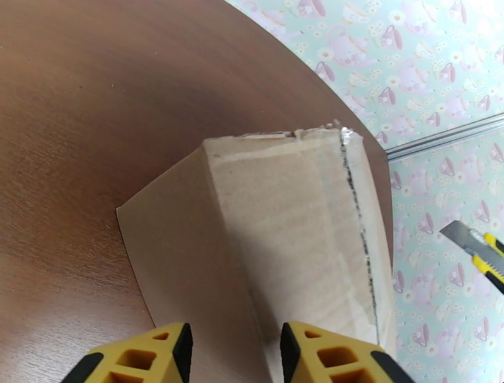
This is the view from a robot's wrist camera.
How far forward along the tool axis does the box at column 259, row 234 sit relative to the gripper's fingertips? Roughly 21 mm ahead of the tips.
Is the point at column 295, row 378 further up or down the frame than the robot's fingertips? The point at column 295, row 378 is further down in the frame.
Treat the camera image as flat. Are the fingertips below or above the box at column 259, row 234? In the camera image, the fingertips are below the box at column 259, row 234.
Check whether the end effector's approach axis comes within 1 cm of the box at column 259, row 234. Nope.
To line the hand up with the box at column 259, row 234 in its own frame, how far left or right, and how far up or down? The gripper should go 5 mm to the right and 29 mm up.
